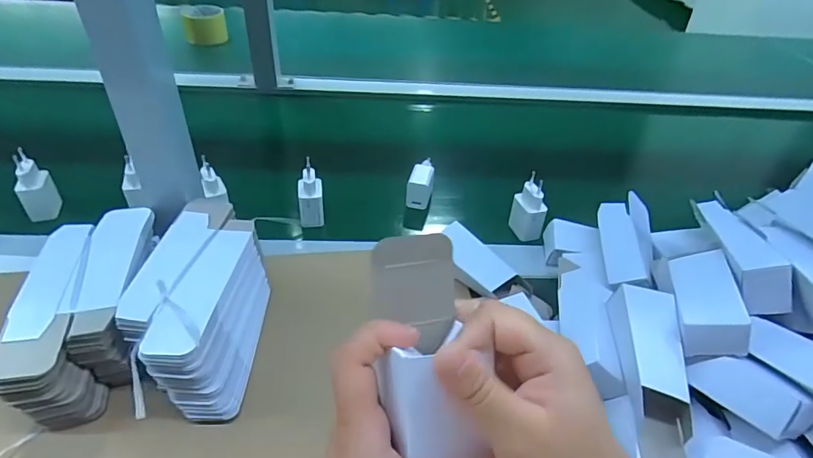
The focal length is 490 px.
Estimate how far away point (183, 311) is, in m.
0.380
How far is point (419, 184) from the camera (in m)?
0.634
